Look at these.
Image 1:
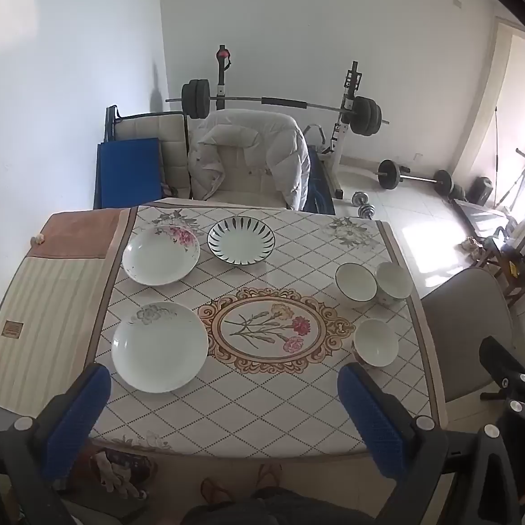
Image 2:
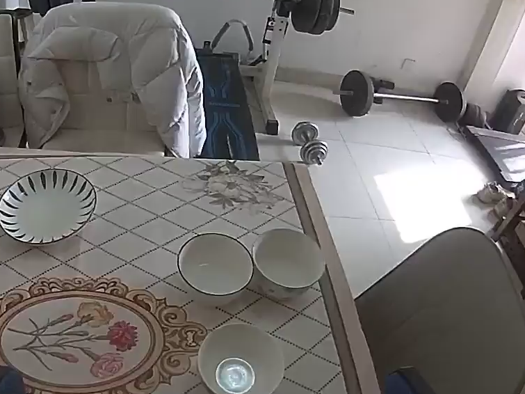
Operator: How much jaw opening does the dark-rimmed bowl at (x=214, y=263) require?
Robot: 11.6cm.
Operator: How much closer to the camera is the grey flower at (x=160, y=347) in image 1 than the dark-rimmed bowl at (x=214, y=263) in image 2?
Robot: 9.2cm.
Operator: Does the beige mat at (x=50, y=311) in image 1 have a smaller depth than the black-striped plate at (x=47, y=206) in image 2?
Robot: Yep.
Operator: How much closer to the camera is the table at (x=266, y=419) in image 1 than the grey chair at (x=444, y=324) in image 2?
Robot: 20.2cm.
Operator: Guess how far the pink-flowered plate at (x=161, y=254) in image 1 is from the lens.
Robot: 74.2cm.
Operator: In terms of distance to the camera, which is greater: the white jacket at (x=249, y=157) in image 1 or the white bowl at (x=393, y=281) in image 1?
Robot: The white jacket.
